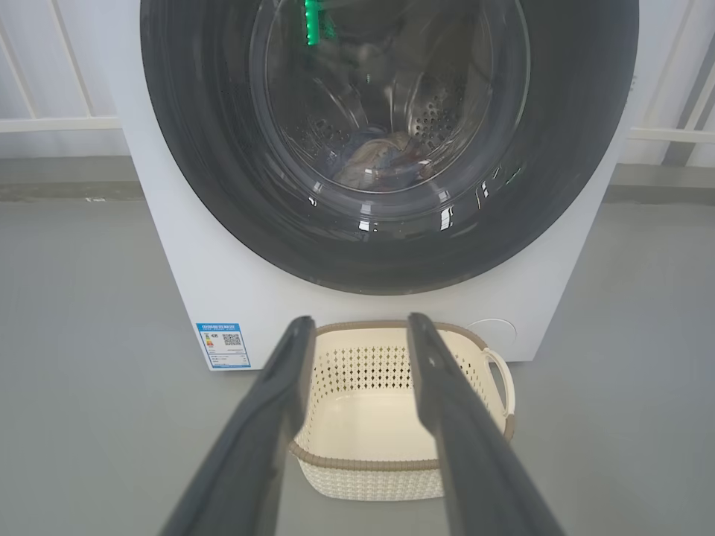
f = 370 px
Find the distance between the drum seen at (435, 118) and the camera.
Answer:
~17.1 inches
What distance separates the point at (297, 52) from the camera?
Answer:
~15.3 inches
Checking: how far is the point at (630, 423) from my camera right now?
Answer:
~22.0 inches
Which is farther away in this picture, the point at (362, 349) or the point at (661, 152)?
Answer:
the point at (661, 152)
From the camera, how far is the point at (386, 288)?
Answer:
~19.0 inches
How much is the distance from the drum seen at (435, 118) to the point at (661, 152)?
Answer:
~56.4 inches
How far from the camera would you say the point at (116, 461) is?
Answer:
~20.6 inches
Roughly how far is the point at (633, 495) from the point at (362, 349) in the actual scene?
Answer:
~16.7 inches
